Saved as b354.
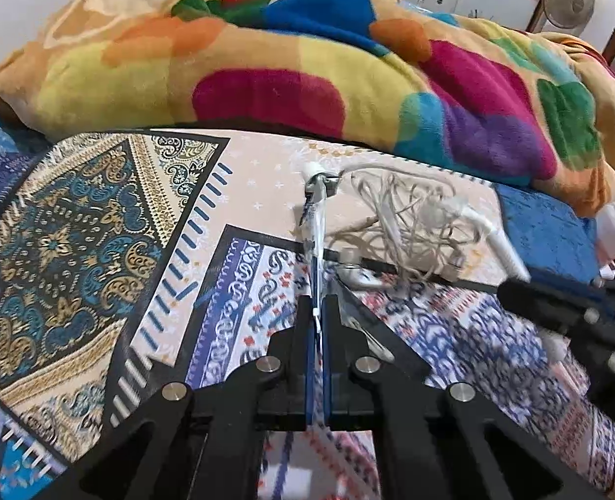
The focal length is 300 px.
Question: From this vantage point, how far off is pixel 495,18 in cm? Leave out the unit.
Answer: 126.2

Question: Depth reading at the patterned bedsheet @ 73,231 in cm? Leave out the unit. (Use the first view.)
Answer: 16.0

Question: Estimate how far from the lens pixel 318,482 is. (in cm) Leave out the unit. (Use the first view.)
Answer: 10.8

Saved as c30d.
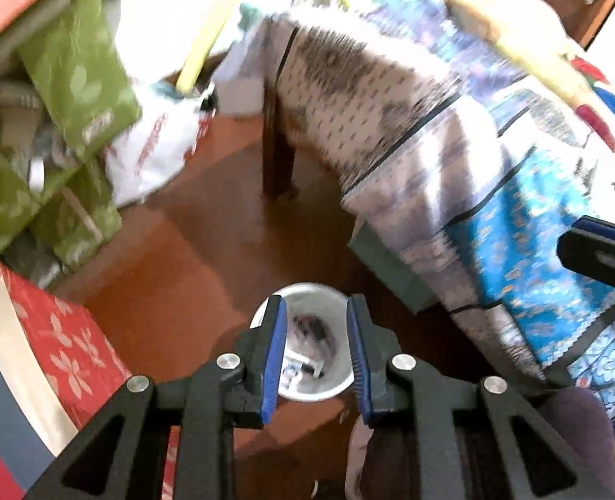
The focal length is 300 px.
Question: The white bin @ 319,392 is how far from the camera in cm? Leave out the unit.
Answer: 46.7

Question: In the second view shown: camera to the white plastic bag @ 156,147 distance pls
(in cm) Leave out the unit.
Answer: 65.6

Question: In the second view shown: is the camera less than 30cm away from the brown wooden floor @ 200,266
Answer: no

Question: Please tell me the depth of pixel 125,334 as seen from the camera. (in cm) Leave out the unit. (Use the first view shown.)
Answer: 13.3

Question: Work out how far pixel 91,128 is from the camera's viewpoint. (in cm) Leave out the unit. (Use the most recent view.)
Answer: 34.8

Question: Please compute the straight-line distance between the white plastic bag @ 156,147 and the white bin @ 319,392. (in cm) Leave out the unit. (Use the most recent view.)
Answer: 65.5

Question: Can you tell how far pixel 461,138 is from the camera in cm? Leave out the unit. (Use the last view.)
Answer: 27.6

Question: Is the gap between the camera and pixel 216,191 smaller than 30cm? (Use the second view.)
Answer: no

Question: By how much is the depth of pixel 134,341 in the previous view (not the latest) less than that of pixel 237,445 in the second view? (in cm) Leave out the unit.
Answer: 40.8

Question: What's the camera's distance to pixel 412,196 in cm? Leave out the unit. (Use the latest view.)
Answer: 32.5

